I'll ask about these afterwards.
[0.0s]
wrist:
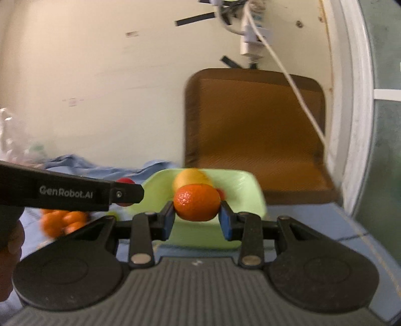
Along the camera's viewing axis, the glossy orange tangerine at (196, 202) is 122 millimeters out.
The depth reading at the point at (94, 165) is 488 millimeters.
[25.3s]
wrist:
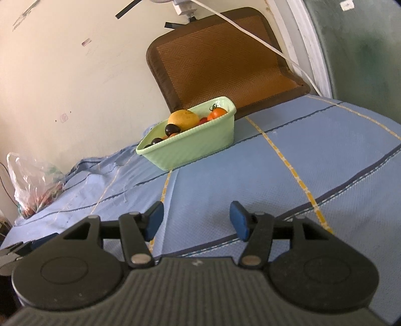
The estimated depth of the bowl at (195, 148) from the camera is 273 millimeters.
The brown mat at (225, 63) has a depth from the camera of 447 millimeters.
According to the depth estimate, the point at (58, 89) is 453 millimeters from the camera.
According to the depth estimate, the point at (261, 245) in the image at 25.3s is 65 millimeters from the camera.
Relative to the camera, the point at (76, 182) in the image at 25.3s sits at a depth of 494 millimeters.
